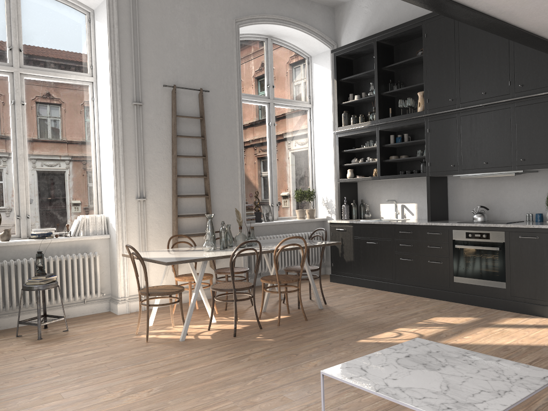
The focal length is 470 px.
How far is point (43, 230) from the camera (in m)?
5.439
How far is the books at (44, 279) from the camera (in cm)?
492.9
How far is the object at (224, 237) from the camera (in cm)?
524.7
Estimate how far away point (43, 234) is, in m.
5.418
